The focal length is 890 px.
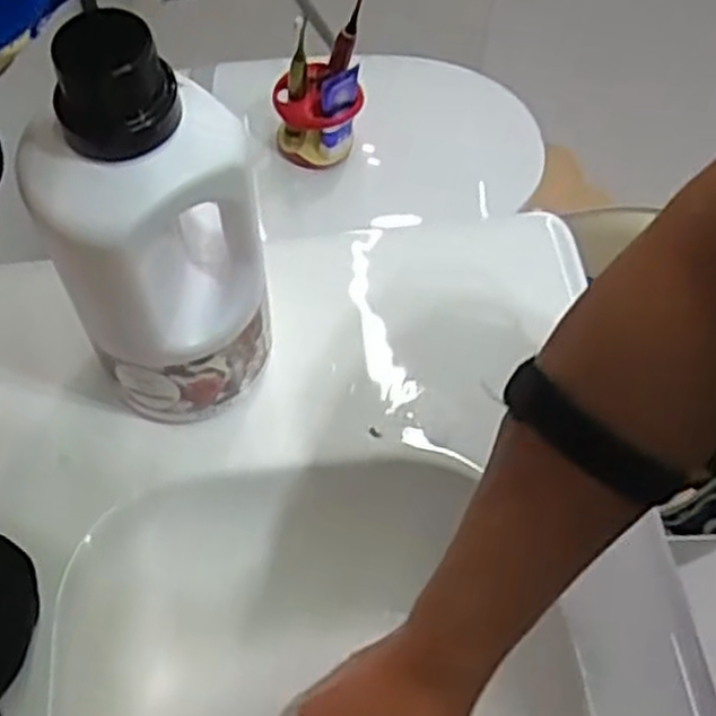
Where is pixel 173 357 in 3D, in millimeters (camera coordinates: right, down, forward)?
(-110, 0, 524)

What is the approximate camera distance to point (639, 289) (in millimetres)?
412

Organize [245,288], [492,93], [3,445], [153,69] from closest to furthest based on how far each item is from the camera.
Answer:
[153,69] → [245,288] → [3,445] → [492,93]

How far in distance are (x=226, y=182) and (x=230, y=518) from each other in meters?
0.257

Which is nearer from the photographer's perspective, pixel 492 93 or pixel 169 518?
pixel 169 518

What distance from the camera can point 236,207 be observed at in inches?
18.20

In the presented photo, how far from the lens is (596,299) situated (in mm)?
427

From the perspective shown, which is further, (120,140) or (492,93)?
(492,93)

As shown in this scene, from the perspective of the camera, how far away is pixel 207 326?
1.743 feet

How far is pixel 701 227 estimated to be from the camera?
39.1 cm

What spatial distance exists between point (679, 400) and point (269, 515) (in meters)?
0.290

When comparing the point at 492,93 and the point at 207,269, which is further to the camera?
the point at 492,93

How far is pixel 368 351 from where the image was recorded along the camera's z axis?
632mm

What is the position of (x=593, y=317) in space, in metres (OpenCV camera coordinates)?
(0.109, -0.019, 0.430)

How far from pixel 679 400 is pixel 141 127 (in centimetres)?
27.8

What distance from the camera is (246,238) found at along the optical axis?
0.492 m

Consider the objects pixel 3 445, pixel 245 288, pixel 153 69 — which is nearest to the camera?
pixel 153 69

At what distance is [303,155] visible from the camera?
4.021 ft

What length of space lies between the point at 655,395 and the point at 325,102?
82.6 cm

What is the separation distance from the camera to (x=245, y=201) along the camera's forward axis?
0.460m

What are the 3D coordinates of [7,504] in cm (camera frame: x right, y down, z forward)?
(-22.9, 9.6, 56.8)

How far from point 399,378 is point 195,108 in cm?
26.4

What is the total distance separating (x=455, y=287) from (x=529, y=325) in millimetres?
65
